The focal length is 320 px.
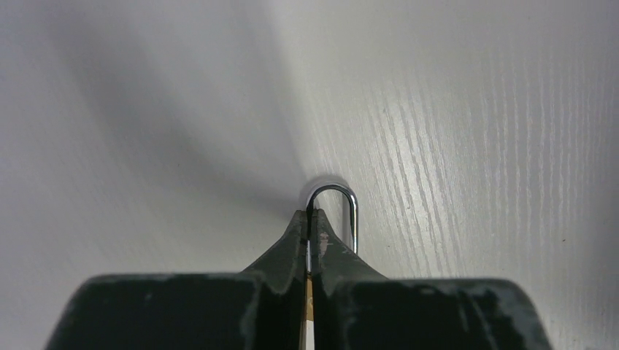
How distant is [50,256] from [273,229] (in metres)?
0.11

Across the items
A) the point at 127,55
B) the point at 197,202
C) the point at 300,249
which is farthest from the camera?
the point at 197,202

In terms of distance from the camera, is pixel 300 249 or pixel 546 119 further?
pixel 546 119

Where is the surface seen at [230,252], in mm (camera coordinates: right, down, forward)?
(-41, 37, 153)

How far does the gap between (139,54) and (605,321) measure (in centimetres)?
26.9

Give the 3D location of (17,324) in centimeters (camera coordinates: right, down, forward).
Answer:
(-15.5, 7.7, 16.4)

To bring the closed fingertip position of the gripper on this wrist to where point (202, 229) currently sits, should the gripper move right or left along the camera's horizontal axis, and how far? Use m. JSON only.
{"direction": "left", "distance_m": 0.051}

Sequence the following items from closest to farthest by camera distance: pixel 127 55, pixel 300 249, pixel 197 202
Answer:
1. pixel 300 249
2. pixel 127 55
3. pixel 197 202

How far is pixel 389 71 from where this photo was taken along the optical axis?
0.418ft

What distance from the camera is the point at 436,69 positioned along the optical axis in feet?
0.42

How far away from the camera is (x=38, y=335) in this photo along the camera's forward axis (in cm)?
16.7

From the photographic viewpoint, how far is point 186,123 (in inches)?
5.20

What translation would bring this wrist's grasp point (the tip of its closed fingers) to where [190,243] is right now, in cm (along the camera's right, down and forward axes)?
(-5.7, 1.4, 0.2)

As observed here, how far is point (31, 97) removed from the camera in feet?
0.42

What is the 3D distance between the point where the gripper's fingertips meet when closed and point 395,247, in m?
0.04

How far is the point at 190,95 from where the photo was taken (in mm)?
128

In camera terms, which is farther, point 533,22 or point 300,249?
point 533,22

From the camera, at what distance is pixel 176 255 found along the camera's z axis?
0.15m

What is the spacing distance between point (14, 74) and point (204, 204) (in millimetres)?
89

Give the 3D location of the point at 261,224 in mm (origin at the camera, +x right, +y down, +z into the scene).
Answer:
(-25, 23, 148)

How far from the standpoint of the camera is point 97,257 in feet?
0.50

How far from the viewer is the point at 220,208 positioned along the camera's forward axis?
14.5 cm

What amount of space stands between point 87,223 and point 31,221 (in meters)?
0.03

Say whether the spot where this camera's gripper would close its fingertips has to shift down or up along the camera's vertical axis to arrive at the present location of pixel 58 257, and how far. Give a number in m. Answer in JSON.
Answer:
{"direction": "down", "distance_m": 0.021}

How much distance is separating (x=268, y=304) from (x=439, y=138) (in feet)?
0.39

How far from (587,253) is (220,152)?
0.19m
